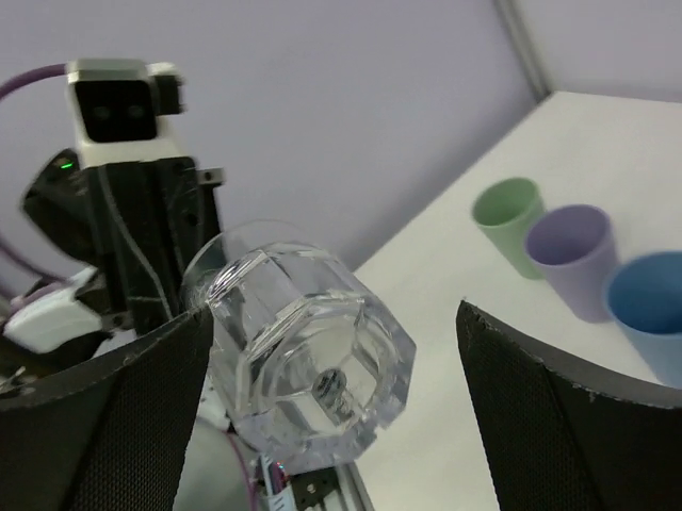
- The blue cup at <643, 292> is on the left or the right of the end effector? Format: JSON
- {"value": "right"}
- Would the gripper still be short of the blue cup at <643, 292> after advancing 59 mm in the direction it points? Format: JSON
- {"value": true}
